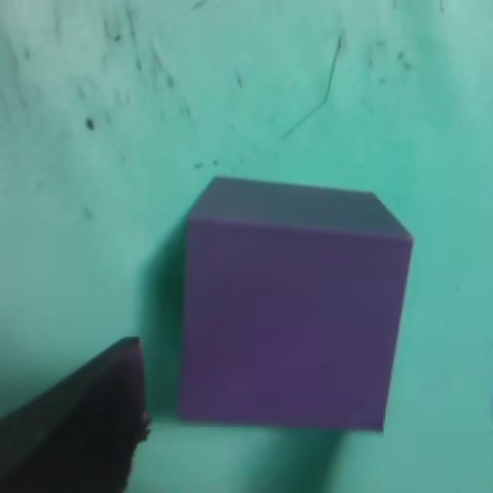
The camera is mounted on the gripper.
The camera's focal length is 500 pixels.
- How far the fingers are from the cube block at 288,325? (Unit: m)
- 0.008 metres
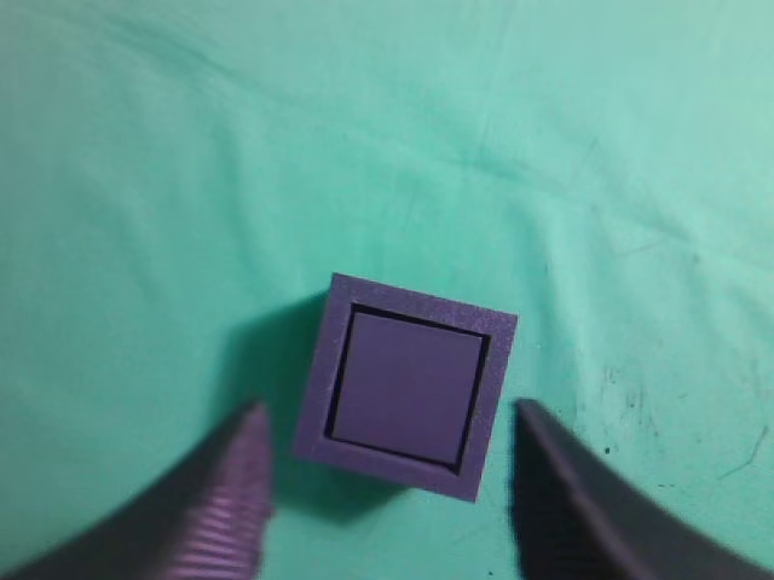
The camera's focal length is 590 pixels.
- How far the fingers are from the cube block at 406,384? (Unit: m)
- 0.127 metres
